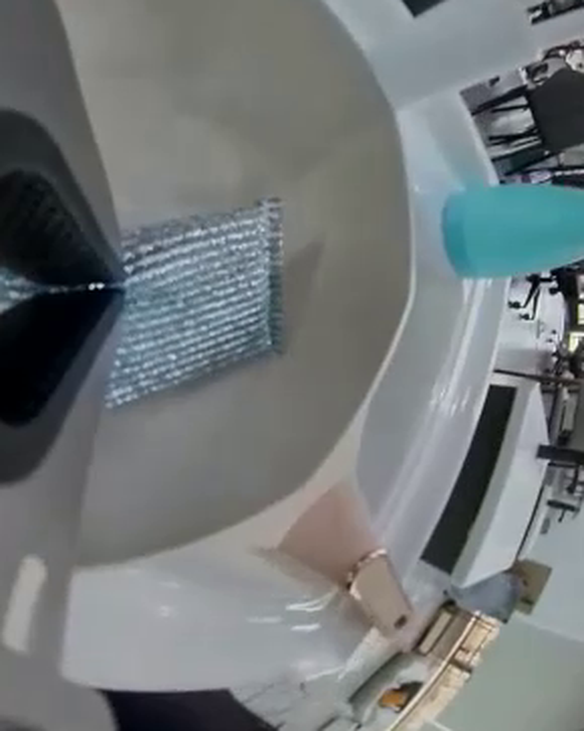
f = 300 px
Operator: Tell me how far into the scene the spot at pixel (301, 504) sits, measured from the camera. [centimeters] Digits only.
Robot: 15.1
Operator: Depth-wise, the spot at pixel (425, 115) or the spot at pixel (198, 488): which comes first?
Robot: spot at pixel (198, 488)
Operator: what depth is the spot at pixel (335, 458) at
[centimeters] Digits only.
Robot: 15.7
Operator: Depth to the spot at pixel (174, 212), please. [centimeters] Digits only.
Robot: 17.4
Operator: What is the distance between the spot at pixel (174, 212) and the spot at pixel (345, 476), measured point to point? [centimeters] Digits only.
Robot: 19.1
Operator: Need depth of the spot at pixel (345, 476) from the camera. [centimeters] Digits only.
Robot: 16.4
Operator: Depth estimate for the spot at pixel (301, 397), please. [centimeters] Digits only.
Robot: 17.2
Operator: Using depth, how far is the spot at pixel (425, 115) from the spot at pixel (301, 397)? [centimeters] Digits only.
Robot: 24.3
